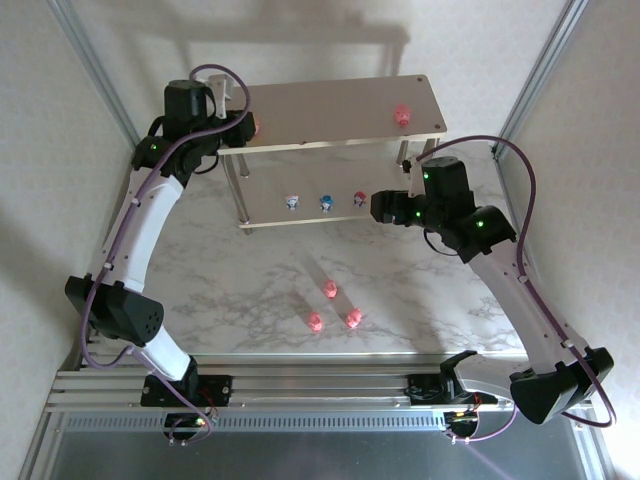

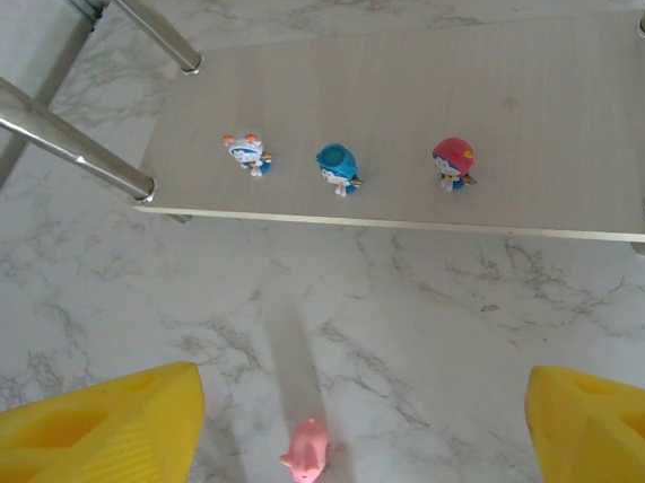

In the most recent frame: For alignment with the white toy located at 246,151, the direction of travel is left.
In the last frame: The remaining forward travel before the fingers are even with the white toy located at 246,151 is 302mm.
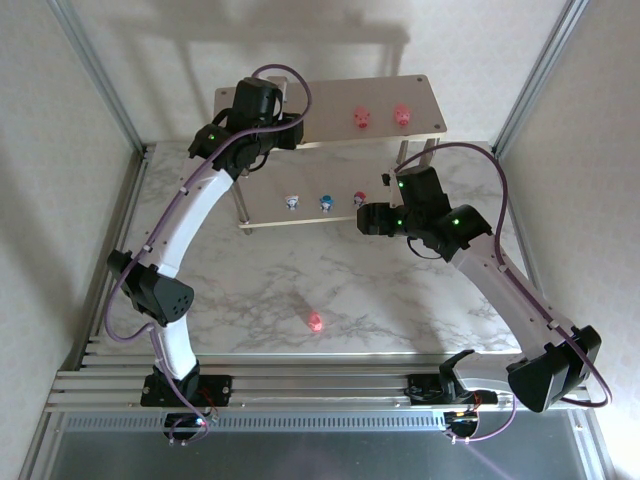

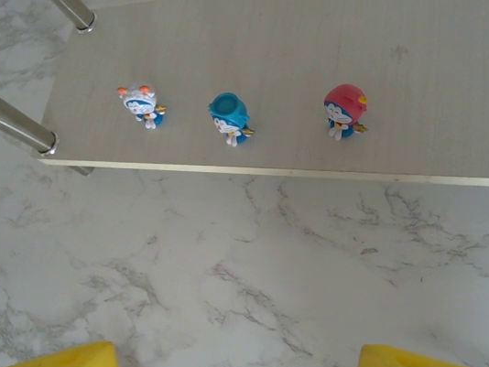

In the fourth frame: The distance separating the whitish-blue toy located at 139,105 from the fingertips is 284mm.
